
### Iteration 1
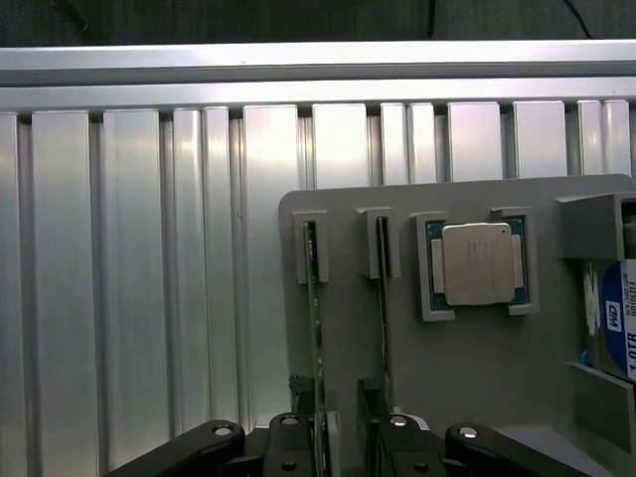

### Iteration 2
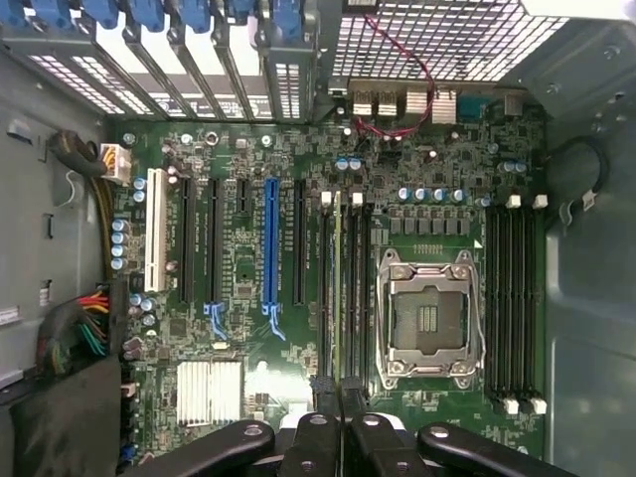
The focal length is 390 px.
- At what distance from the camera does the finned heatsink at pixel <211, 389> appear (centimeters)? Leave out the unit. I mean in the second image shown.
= 27.7
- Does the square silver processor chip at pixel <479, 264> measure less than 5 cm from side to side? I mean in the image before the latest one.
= Yes.
